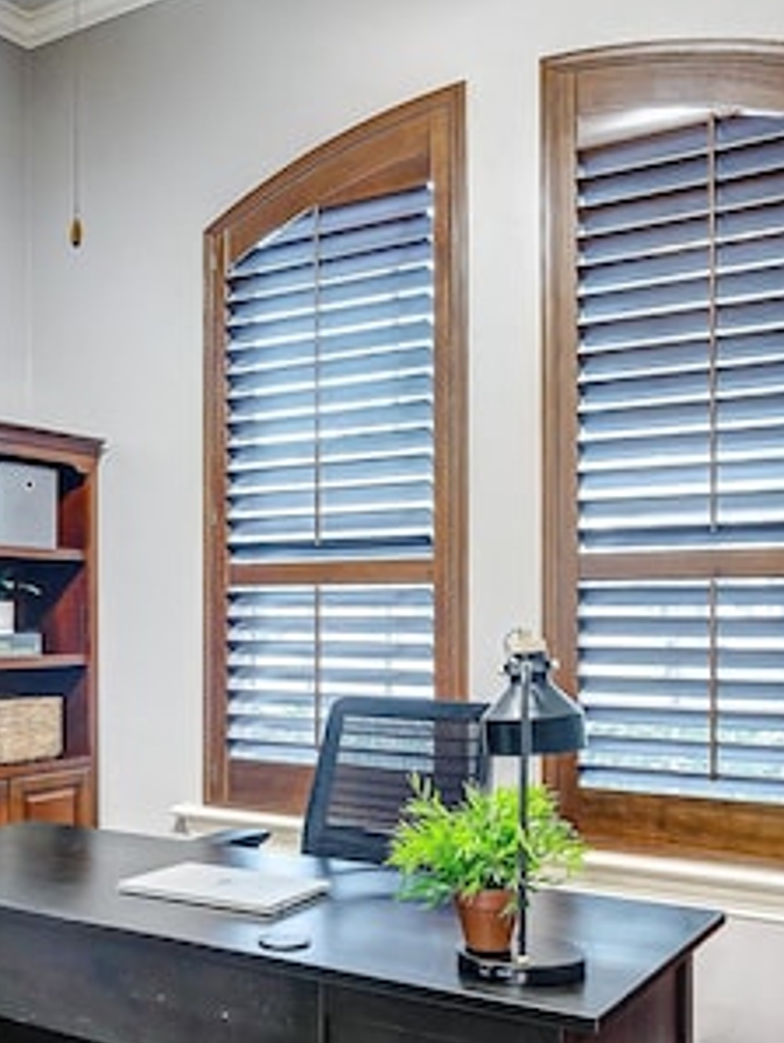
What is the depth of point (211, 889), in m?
2.264
